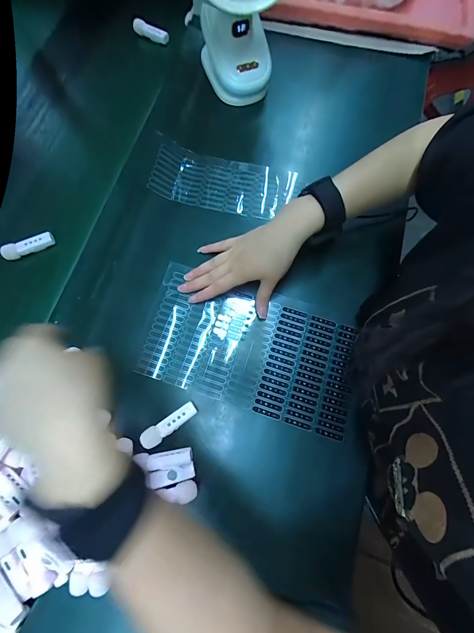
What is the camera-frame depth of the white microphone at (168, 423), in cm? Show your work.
Opposite edges: (141, 445), (195, 406)
Physical size across the line of sight ≈ 7.3 cm
Size in the image = √((195 − 141)² + (445 − 406)²) = 67 px
Focal length ≈ 280 px
Depth = focal length × physical size / size in the image = 280 × 7.3 / 67 = 30.5 cm
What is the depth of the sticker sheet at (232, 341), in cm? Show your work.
Opposite edges: (150, 325), (347, 392)
Physical size across the line of sight ≈ 25.2 cm
Size in the image = √((347 − 150)² + (392 − 325)²) = 208 px
Depth = focal length × physical size / size in the image = 280 × 25.2 / 208 = 33.9 cm
